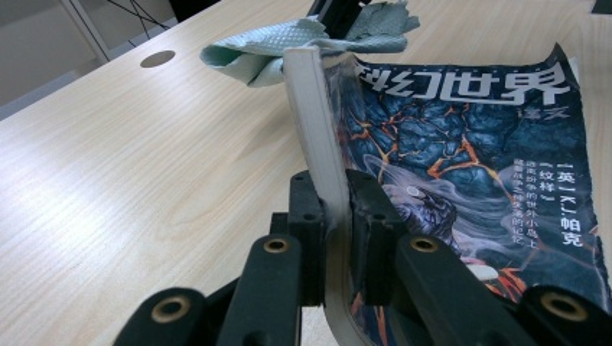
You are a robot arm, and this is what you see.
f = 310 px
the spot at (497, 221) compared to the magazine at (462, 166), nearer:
the spot at (497, 221)
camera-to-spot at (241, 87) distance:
13in
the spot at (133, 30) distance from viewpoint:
73in
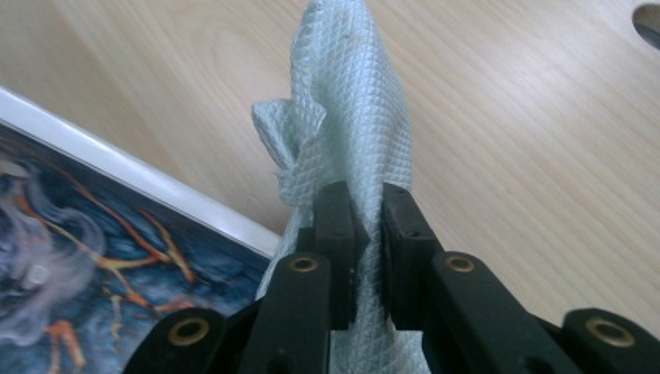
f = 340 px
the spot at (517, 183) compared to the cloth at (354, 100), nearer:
the cloth at (354, 100)
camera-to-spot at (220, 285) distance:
6in
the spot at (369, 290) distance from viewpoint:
3in
